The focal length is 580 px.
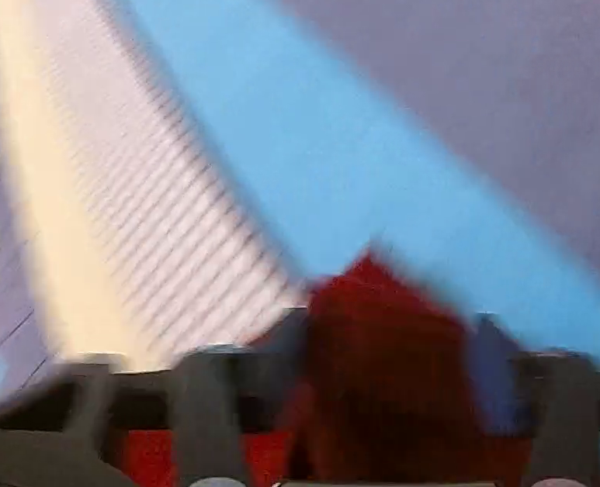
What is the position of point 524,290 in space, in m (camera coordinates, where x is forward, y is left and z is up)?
(0.241, -0.097, -0.022)

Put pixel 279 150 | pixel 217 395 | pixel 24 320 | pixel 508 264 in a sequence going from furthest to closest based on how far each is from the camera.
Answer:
pixel 24 320, pixel 279 150, pixel 508 264, pixel 217 395

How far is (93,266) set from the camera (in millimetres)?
432

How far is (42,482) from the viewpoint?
0.199 feet

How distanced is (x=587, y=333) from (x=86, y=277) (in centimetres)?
35.7

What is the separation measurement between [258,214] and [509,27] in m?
0.177

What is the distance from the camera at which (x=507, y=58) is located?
275mm

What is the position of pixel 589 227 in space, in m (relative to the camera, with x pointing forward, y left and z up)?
(0.230, -0.125, 0.005)

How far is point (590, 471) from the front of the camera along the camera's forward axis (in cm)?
6.0

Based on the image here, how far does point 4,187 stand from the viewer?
0.572 meters

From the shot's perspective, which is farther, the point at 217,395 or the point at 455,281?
the point at 455,281

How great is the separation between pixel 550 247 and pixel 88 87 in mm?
444

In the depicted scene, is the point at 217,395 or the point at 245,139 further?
the point at 245,139

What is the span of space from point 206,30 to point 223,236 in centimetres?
18.0

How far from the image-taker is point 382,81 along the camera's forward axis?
0.317 m

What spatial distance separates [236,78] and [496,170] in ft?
0.666

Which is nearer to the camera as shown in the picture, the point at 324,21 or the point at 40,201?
the point at 324,21

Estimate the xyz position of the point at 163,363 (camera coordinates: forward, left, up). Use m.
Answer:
(0.357, 0.087, -0.076)

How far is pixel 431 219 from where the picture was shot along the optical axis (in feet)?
0.909

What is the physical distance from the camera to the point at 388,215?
0.291m

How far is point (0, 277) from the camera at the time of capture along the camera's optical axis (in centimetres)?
52.7

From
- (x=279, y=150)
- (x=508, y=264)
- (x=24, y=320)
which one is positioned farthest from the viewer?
(x=24, y=320)

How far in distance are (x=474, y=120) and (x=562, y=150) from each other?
0.163 ft
